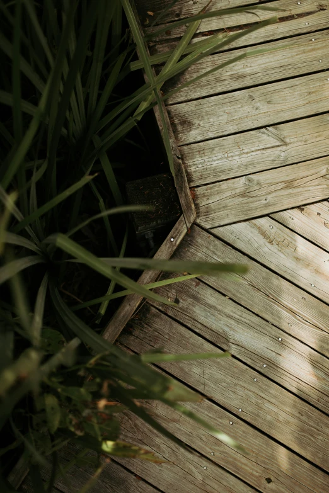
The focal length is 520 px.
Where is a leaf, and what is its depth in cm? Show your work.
Position in the image: (103, 266)
Edge pixels: (48, 237), (174, 304)
Apparent size = sqrt((174 - 48)**2 + (304 - 237)**2) = 143 px
Real size ~ 37.5 cm
Distance from the camera = focal length * real size / apparent size = 520 * 37.5 / 143 = 136.4 cm
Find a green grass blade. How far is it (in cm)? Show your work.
Position in the image: (176, 265)
Edge pixels: (101, 259), (246, 269)
Apparent size = sqrt((246 - 101)**2 + (269 - 259)**2) = 145 px
Real size ~ 34.6 cm
Distance from the camera = focal length * real size / apparent size = 520 * 34.6 / 145 = 124.1 cm
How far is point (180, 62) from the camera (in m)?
1.919
